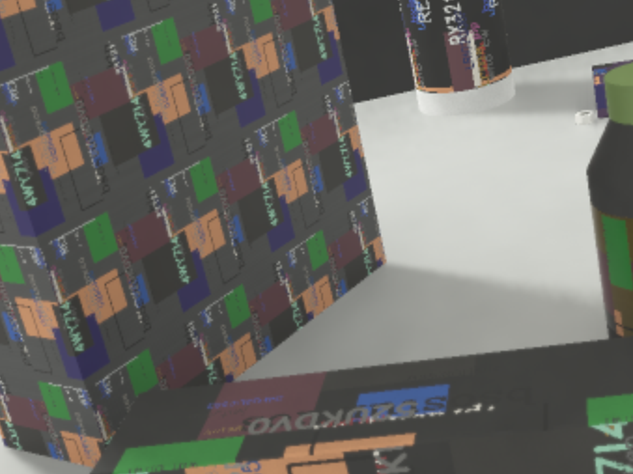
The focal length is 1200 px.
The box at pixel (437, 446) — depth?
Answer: Approx. 33.9 centimeters.
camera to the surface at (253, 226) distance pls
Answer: Approx. 47.7 centimeters.
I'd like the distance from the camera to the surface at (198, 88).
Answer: Approx. 44.9 centimeters.
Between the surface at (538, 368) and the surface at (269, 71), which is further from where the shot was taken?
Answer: The surface at (269, 71).
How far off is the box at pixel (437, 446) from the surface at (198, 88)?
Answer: Approx. 17.6 centimeters.
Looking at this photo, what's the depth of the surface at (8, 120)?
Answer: Approx. 38.5 centimeters.
